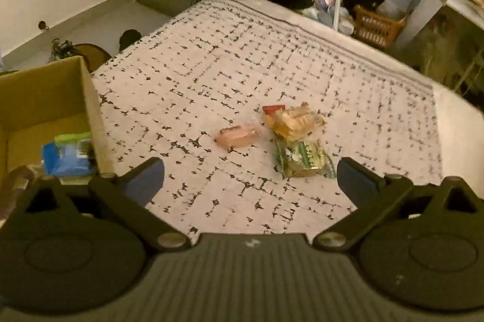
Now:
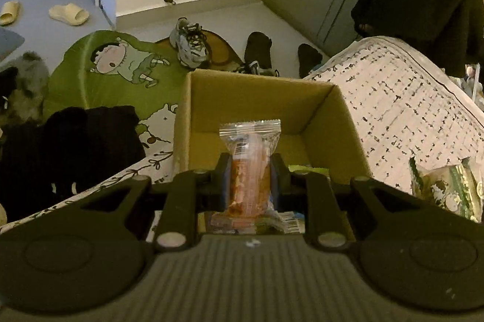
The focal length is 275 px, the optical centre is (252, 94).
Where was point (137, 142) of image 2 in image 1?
hidden
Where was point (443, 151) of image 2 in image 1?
[275, 86]
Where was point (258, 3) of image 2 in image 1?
[131, 2]
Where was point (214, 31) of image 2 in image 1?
[90, 42]
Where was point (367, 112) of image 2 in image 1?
[173, 71]
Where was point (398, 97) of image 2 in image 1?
[215, 47]
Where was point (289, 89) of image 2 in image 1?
[45, 73]
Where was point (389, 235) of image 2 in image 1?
on the gripper
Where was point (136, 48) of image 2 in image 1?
hidden
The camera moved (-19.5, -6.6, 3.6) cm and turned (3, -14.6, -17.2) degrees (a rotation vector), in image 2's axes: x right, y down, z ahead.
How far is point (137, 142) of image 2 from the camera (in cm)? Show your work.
In image 1: hidden, so can't triangulate
Estimated depth ≈ 74.5 cm
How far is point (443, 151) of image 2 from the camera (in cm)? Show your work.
In image 1: (275, 86)
Lens distortion: too large to triangulate
Estimated depth ≈ 39.9 cm
